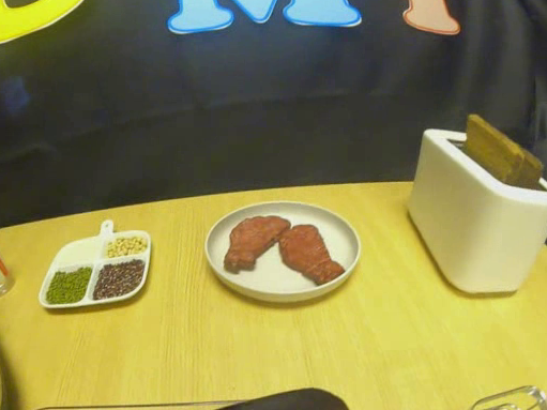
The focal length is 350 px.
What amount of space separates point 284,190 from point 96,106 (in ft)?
1.264

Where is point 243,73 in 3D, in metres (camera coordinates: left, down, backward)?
(0.042, -0.277, -0.586)

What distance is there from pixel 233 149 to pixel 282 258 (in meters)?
0.299

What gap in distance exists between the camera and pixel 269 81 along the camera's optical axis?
1.982 ft

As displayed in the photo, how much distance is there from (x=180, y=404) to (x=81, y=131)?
549 mm

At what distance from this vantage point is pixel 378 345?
31.7cm

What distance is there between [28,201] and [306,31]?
2.194 ft

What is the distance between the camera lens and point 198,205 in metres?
0.601

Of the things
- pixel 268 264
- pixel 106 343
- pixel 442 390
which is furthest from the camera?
pixel 268 264

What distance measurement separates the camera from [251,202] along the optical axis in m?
0.596

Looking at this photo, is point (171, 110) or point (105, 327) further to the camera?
point (171, 110)

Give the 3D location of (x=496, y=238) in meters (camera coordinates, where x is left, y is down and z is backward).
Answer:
(-0.253, 0.023, -0.327)

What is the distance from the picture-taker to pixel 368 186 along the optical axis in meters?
0.646

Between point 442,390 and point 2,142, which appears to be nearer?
point 442,390

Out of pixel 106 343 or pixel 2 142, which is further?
pixel 2 142

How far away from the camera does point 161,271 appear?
0.438 meters

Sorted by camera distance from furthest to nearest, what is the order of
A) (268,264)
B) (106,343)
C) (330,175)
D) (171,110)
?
(330,175), (171,110), (268,264), (106,343)

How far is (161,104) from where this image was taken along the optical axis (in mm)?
575

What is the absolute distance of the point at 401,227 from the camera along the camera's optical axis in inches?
20.29

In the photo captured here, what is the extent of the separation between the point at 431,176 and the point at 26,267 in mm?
665

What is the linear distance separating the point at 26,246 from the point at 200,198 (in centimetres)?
35.3

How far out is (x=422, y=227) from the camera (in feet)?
1.611

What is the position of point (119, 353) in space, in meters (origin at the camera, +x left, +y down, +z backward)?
(0.165, 0.178, -0.310)
